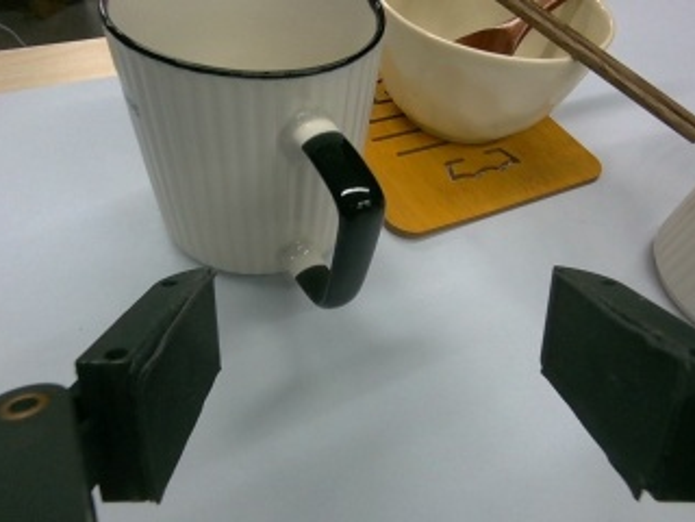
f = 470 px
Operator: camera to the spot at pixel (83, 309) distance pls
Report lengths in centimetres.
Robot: Estimated at 17.9 cm.
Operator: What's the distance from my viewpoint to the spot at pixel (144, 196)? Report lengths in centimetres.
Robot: 21.7 cm, roughly.
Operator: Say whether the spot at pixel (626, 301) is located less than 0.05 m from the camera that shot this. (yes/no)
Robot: no
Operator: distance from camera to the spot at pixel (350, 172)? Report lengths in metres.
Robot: Close to 0.123 m.
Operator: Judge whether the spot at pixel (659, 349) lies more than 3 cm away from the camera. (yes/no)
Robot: yes
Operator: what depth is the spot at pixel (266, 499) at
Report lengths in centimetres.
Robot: Approximately 14.7 cm.
